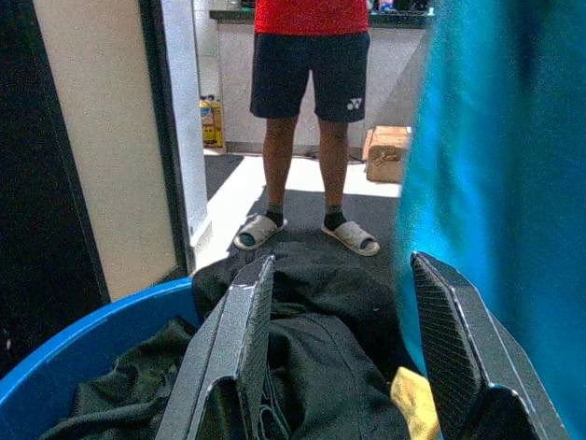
The person at (306, 72) appears at a camera distance of 47.4 inches.
Between point (554, 430) and point (344, 236), the nearer to the camera turns out to be point (554, 430).
Relative to the camera, point (271, 238) sits at a depth of 57.6 inches.
Given point (278, 401) and point (148, 298), the farther one from the lens is point (148, 298).
Of point (280, 119) and point (161, 188), the camera is closer to point (161, 188).
